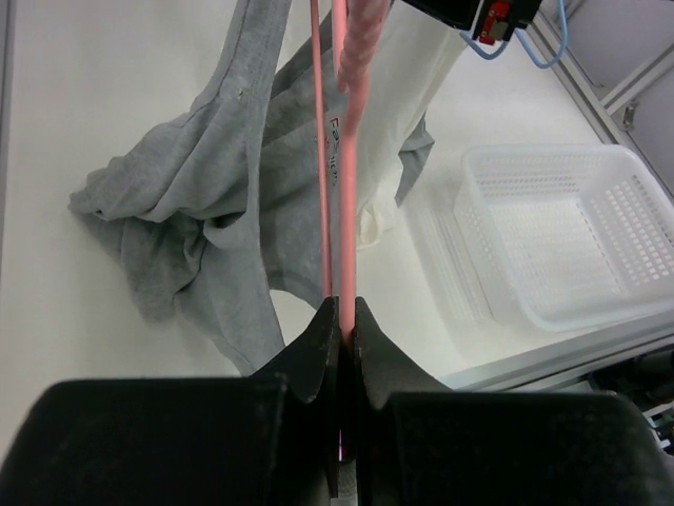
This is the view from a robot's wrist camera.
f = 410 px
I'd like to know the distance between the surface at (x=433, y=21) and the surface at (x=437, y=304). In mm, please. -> roughly 367 millimetres
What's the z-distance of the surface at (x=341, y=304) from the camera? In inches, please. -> roughly 4.9 inches
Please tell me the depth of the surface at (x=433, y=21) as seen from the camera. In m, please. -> roughly 0.278 metres
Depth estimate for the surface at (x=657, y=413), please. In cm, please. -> roughly 56.6 centimetres
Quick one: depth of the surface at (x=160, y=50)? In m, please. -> roughly 0.619 metres
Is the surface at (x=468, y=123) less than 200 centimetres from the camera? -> yes
